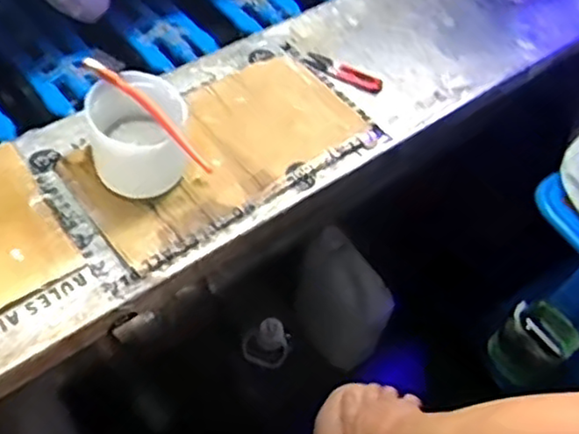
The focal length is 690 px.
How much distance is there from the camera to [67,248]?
25.51 inches

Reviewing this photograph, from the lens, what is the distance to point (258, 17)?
3.041 ft

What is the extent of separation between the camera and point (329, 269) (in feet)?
4.03

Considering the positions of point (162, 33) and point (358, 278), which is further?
point (358, 278)

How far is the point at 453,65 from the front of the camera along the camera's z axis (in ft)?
2.86

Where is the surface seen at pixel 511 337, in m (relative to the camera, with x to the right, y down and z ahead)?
(0.339, 0.184, 1.079)

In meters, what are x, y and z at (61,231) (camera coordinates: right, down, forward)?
(-0.219, 0.014, 0.657)

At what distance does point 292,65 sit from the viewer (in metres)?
0.83

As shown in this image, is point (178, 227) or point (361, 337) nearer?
point (178, 227)

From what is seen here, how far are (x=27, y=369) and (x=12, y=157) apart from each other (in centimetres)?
22.6

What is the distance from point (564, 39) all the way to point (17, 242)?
719mm

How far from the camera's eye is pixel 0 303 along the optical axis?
0.61m

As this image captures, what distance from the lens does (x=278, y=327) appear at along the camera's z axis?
3.675ft

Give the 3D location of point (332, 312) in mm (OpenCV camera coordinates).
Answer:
(78, 173, 1262)

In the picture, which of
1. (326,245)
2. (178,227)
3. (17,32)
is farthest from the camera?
(326,245)

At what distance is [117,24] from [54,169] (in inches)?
11.51

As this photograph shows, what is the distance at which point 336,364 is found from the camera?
136.0 cm

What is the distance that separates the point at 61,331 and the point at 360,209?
82.1cm

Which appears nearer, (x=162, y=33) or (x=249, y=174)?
(x=249, y=174)

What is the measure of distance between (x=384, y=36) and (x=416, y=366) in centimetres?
77.4

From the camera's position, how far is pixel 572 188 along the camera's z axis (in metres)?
1.04

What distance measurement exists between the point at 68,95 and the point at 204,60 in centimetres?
16.8

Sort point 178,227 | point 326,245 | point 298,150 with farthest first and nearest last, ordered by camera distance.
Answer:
point 326,245
point 298,150
point 178,227
